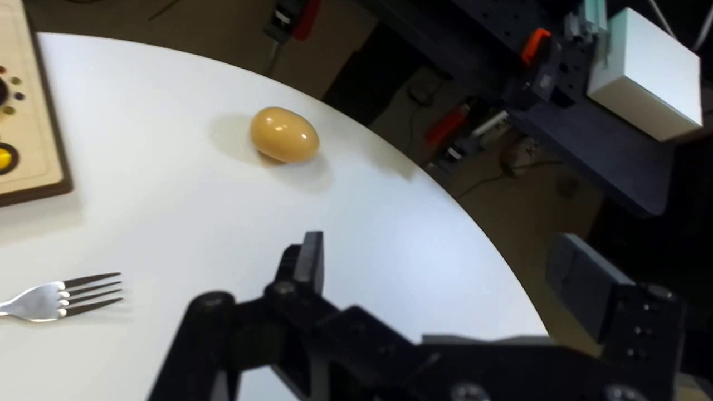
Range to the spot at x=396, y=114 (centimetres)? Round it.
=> 133 centimetres
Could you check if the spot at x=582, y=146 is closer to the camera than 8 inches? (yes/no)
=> no
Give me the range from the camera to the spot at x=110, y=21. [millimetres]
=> 1061 millimetres
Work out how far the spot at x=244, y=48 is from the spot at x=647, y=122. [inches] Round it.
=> 41 inches
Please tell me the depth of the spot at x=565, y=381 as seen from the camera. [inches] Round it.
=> 3 inches
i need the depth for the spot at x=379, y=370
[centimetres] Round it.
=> 8 centimetres
